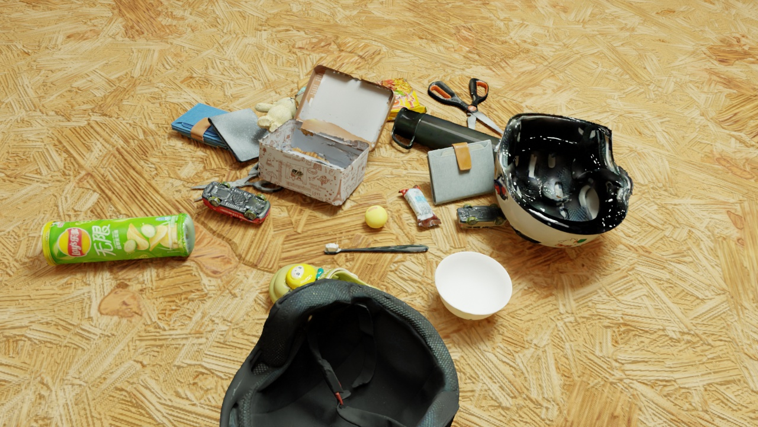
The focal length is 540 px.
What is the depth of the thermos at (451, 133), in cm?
110.7
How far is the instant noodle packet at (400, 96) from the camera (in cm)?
121.3
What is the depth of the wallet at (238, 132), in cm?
108.2
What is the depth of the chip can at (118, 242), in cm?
87.5
